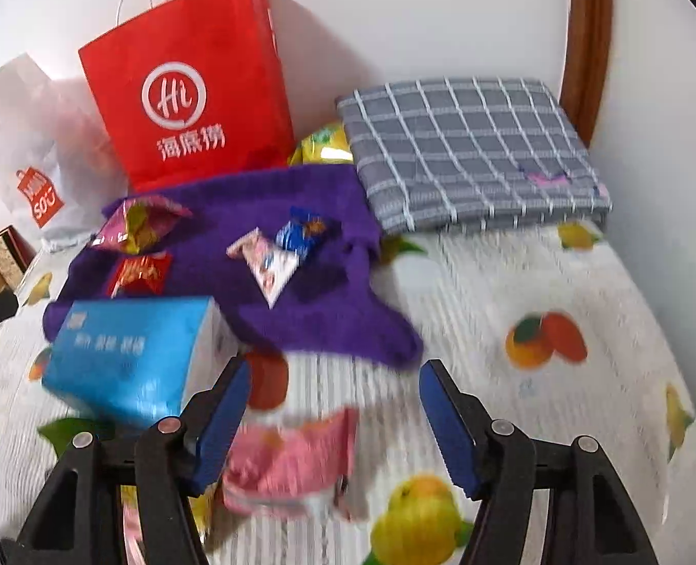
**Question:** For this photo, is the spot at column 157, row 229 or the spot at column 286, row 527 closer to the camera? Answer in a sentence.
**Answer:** Of the spot at column 286, row 527 and the spot at column 157, row 229, the one nearer the lens is the spot at column 286, row 527.

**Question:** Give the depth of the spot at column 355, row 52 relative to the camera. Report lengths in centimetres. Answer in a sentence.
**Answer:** The range from the camera to the spot at column 355, row 52 is 34.7 cm.

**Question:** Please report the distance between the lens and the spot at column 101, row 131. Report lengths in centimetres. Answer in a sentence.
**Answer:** The distance from the camera to the spot at column 101, row 131 is 32.0 cm.

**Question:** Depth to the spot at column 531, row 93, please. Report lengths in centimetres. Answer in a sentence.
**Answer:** From where the picture was taken, the spot at column 531, row 93 is about 34.8 cm away.

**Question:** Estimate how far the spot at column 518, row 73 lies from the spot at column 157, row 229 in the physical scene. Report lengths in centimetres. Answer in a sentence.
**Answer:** The spot at column 157, row 229 and the spot at column 518, row 73 sit about 55.5 cm from each other.

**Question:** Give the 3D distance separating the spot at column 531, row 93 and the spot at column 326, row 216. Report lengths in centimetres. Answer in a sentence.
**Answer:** The Euclidean distance from the spot at column 531, row 93 to the spot at column 326, row 216 measures 36.9 cm.

